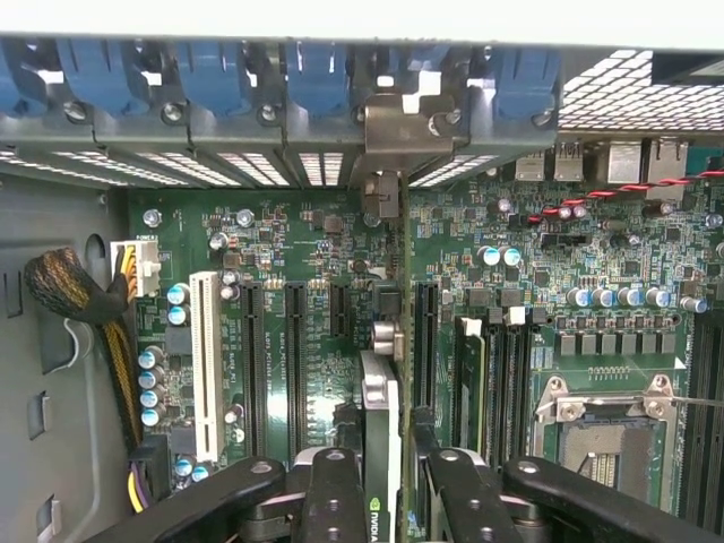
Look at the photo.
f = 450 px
Tell me how far into the scene the gpu at pixel (381, 396) sits, measured from the camera. Say it as you would aloud. Answer: Fourteen centimetres.
Compared with the processor socket at pixel (600, 430), is the point at (613, 131) farther from the camera? Answer: No.
How much greater is the camera distance to the motherboard at pixel (294, 260) than to the point at (398, 178)? Say it as you would aloud. Answer: Seven centimetres.
camera to the point at (356, 62) distance pls
Say it as you would aloud. Answer: Nine centimetres.
